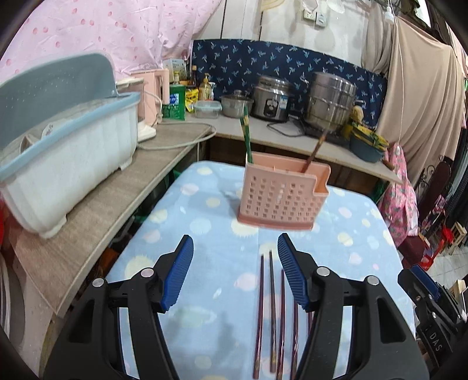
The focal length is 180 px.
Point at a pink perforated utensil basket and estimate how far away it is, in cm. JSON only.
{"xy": [281, 197], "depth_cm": 34.6}
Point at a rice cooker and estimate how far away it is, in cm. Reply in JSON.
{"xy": [272, 104], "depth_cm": 89.9}
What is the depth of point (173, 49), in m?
0.834
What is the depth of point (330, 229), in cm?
40.3
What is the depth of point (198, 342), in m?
0.191
